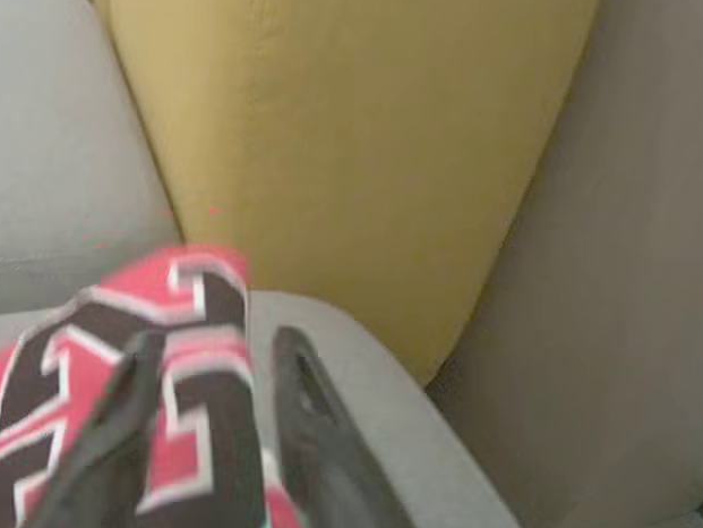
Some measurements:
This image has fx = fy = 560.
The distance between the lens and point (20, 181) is 19.1 in.
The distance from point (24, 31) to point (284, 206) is 28.7 in.
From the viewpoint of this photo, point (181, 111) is 20.6 in away.
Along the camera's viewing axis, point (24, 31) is 34.1 in out.
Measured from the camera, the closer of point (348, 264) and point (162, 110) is point (348, 264).
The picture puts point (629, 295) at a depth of 20.8 in.
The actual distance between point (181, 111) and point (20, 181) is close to 6.7 in.
